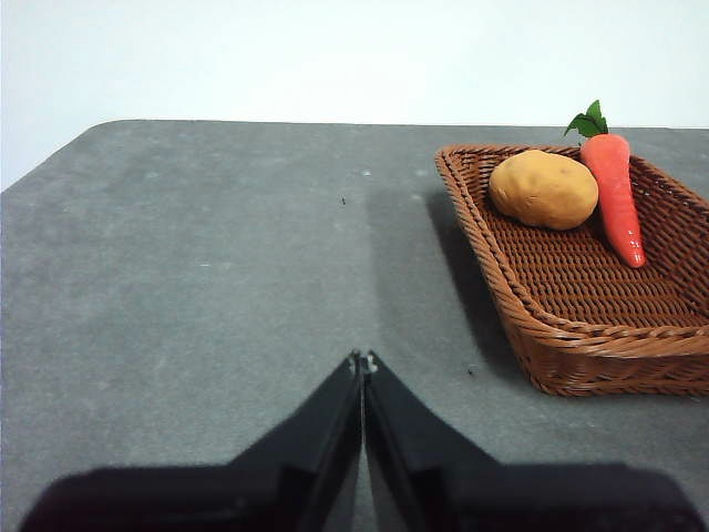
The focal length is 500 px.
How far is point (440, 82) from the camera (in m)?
0.715
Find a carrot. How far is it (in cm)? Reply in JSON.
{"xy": [606, 150], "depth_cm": 44.4}
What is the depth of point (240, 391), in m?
0.281
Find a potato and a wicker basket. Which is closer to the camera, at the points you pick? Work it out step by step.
Potato: at (543, 188), depth ≈ 41.2 cm
Wicker basket: at (596, 326), depth ≈ 24.7 cm
Depths: 24.7 < 41.2
Closer to the camera: wicker basket
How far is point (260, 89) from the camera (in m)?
0.699
